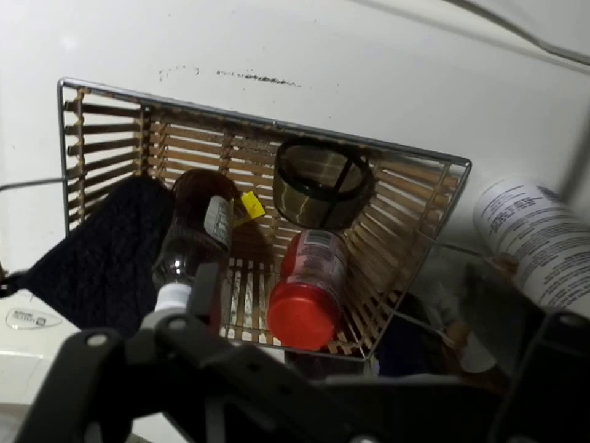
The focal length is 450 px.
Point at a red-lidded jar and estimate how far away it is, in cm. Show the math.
Position in the image: (303, 314)
Endpoints: (277, 284), (342, 295)
Apparent size = √((342 − 277)² + (295 − 284)²) = 66 px
Actual size ≈ 6.3 cm
Depth = focal length × actual size / apparent size = 450 × 6.3 / 66 = 43.0 cm
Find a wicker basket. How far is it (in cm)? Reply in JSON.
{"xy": [134, 133], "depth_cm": 43.3}
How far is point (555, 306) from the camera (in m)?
0.364
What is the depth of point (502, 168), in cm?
48.1
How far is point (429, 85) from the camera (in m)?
0.434
